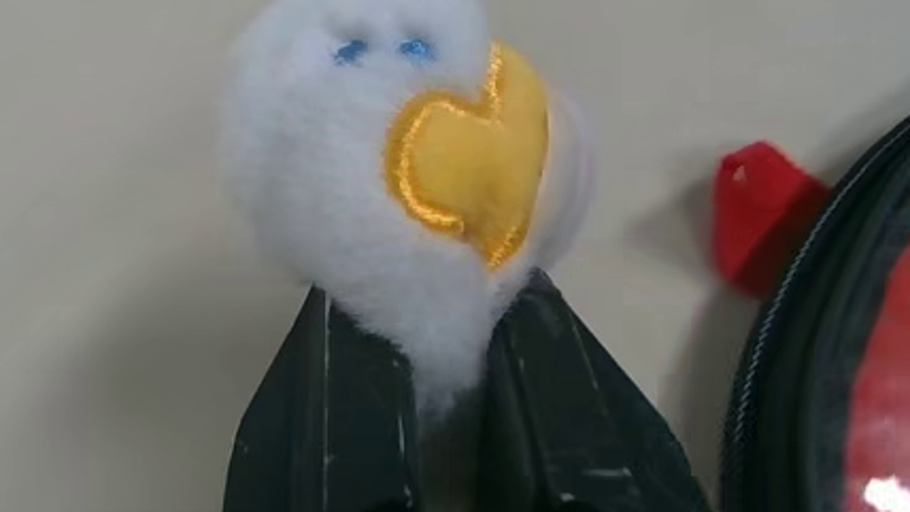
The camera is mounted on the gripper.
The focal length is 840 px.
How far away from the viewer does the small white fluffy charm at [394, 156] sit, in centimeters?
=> The estimated depth of the small white fluffy charm at [394, 156] from the camera is 8 cm.
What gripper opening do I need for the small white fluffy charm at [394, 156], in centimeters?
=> The small white fluffy charm at [394, 156] is approximately 4 cm in width.
